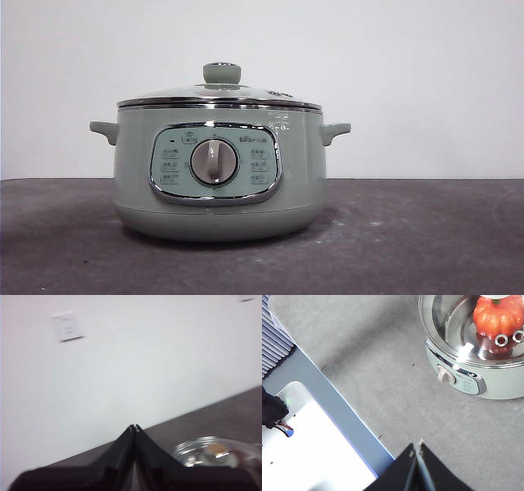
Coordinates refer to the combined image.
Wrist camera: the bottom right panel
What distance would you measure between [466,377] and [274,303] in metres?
0.624

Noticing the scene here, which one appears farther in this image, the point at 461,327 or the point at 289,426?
the point at 289,426

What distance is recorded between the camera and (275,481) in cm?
55.5

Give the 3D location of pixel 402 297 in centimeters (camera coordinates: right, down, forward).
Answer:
(2.2, -22.2, 63.3)

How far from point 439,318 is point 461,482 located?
420mm

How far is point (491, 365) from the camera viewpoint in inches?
13.83

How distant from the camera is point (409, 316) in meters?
0.605

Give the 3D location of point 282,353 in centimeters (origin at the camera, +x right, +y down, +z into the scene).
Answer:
(-68.7, -24.9, 177.1)

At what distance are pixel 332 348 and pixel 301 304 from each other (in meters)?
0.187

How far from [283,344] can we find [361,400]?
1.355 meters

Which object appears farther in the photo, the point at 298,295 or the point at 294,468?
the point at 298,295

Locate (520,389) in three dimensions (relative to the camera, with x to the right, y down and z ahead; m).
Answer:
(0.193, -0.005, 0.396)

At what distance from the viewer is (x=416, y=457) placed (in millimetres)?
111

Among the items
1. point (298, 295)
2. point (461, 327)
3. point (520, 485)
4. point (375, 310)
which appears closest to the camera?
point (520, 485)

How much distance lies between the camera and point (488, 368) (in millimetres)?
354

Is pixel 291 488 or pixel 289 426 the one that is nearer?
pixel 291 488

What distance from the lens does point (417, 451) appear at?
120 millimetres

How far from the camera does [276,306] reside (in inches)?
30.36

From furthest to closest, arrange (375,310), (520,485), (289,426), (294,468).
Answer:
(375,310) → (289,426) → (294,468) → (520,485)

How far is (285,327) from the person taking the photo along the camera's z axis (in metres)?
0.725

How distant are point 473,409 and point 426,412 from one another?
0.088 meters

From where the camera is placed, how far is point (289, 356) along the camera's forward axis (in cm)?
183.7

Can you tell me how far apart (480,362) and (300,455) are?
15.66 inches
